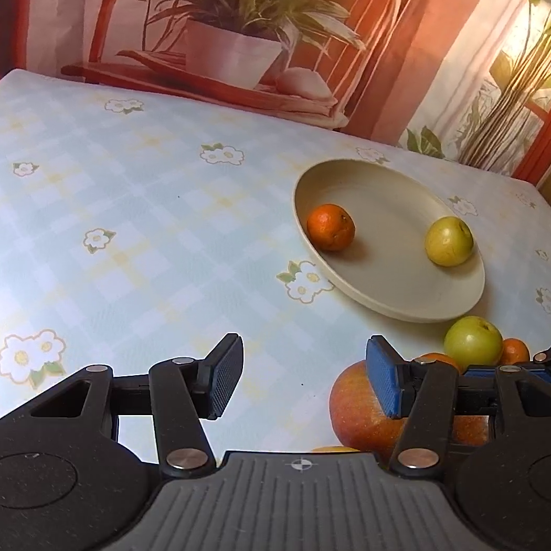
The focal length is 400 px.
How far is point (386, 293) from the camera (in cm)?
31.8
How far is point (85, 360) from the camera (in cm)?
20.2
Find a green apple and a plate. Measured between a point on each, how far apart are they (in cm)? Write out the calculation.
Green apple: at (448, 242), depth ≈ 33.9 cm
Plate: at (384, 270), depth ≈ 33.6 cm
Offset in the image plane ≈ 6.6 cm
Depth offset = 33.9 − 33.6 = 0.3 cm
Total distance = √(offset in the image plane² + depth offset²) = √(6.6² + 0.3²) = 6.6 cm
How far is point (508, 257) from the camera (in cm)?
43.6
